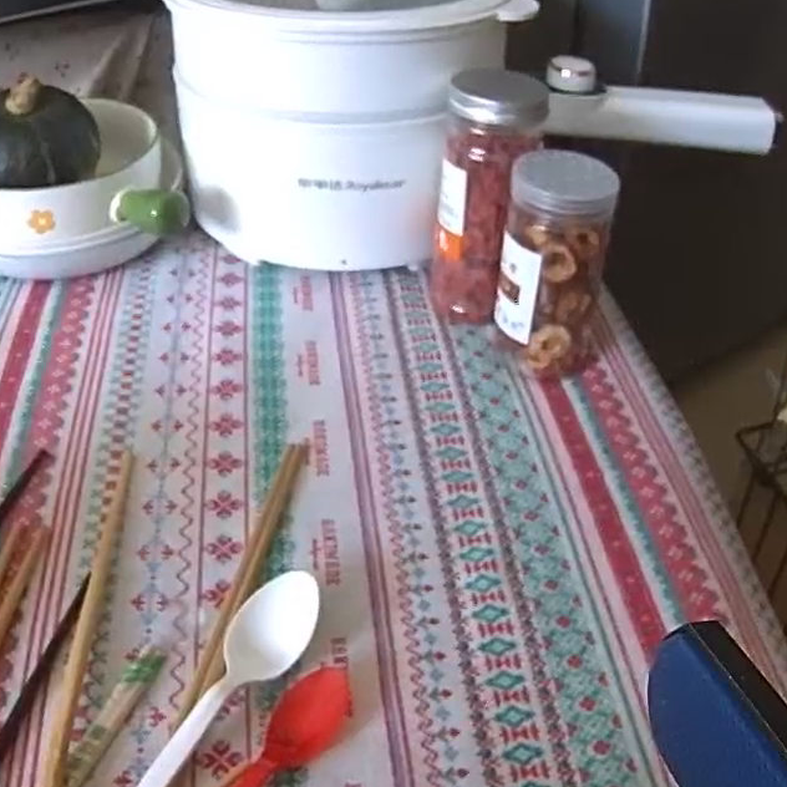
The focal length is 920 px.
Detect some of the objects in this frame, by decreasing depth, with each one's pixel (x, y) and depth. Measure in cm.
glass jar: [497, 117], 49.0 cm
glass jar: [556, 242], 47.4 cm

